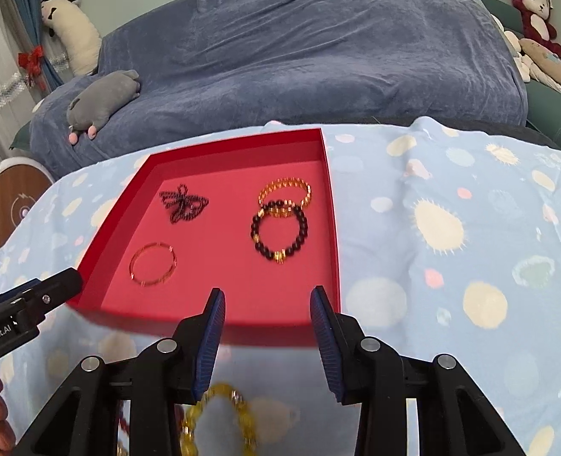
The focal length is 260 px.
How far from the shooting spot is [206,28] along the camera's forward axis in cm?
96.8

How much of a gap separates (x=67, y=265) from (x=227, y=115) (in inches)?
26.72

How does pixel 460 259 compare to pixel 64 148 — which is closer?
pixel 460 259

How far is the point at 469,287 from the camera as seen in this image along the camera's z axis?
0.18 meters

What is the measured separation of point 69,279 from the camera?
0.13m

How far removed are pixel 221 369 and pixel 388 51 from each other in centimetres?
118.8

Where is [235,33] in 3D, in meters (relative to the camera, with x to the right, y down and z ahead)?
(-0.192, -0.883, 0.949)

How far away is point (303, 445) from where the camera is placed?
12.5cm

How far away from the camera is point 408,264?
0.20m

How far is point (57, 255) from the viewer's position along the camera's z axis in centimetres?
29.4

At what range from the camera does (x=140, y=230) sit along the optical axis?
0.29m

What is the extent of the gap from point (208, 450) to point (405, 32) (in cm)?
136.4

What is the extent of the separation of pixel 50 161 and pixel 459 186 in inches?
57.01

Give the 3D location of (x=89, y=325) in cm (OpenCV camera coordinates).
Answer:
(-19.6, 10.1, 20.7)

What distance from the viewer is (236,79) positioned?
864 millimetres

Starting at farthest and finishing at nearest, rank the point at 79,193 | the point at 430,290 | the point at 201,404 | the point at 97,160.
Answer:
the point at 97,160
the point at 79,193
the point at 430,290
the point at 201,404

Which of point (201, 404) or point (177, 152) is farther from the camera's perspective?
point (177, 152)
